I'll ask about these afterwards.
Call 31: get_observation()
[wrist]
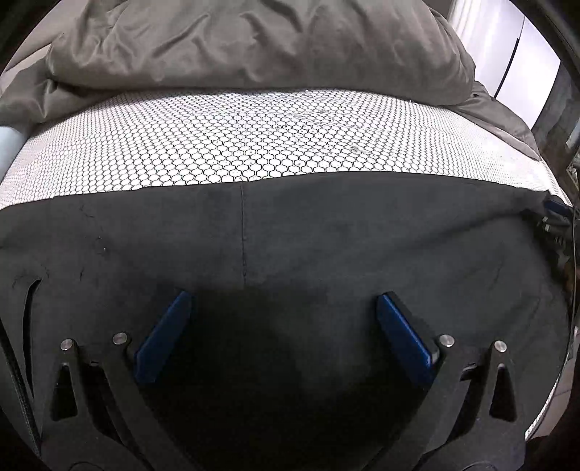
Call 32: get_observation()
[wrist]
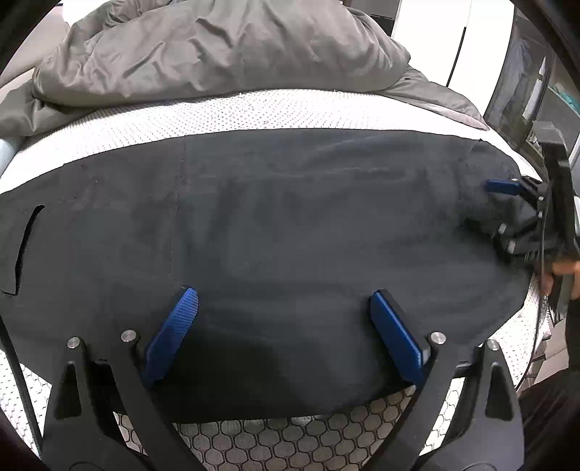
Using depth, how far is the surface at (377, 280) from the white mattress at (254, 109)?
30.9 cm
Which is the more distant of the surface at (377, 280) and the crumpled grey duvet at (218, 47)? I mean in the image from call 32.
The crumpled grey duvet at (218, 47)
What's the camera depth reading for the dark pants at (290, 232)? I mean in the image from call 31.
13.1 cm
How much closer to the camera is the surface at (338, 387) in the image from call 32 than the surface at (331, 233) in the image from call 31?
4.8 cm
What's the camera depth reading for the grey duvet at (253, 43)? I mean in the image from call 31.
22.6 cm
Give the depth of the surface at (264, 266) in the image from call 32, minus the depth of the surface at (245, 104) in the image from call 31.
-12.3 cm
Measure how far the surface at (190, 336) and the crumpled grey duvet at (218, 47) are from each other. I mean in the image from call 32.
44.2 cm
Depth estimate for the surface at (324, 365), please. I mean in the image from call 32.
9.1 cm
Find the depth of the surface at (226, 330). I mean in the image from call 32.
9.9 cm
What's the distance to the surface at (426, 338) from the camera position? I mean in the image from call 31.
6.6 cm
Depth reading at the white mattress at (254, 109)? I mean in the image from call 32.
31.1 cm
